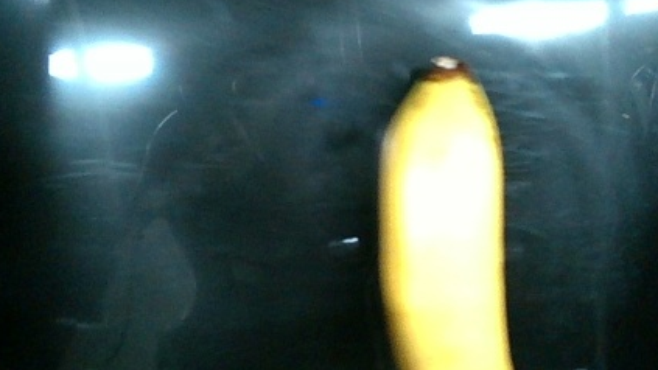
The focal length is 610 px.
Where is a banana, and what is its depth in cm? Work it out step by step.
Pixel: (442, 156)
Endpoints: (384, 298), (502, 277)
Apparent size = sqrt((502 - 384)^2 + (298 - 277)^2) = 120 px
Actual size ≈ 3.7 cm
Depth = focal length * actual size / apparent size = 610 * 3.7 / 120 = 18.8 cm
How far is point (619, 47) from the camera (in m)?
0.21
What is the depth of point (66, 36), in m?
0.21
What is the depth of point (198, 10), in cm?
20.9
